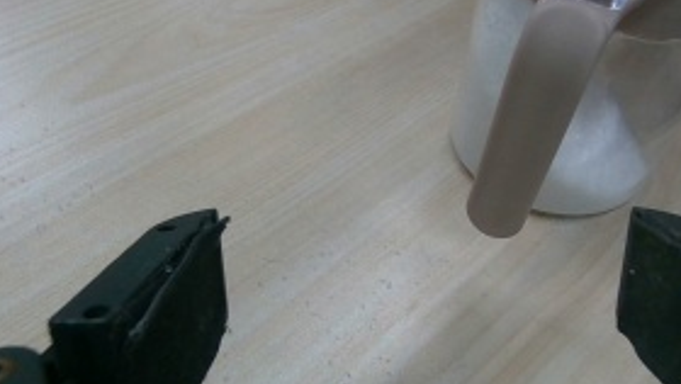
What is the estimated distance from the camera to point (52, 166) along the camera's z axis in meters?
0.201

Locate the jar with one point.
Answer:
(599,91)

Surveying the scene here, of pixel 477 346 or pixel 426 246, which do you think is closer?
pixel 477 346

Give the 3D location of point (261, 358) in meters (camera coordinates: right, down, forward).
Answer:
(-0.022, 0.048, 0.154)

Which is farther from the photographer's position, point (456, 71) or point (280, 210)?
point (456, 71)

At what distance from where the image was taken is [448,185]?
197mm

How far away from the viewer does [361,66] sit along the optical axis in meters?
0.242

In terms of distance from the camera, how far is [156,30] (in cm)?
25.8

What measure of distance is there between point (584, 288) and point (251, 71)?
163 millimetres

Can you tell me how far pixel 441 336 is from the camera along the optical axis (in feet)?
0.518

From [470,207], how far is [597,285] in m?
0.058

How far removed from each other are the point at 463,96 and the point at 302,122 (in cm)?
6.6

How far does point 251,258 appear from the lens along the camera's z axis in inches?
6.93

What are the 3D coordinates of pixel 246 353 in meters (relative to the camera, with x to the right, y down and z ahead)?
(-0.027, 0.047, 0.155)

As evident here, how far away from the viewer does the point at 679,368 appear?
78 millimetres

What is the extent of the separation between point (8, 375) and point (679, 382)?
3.69 inches

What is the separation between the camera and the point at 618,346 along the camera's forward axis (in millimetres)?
155
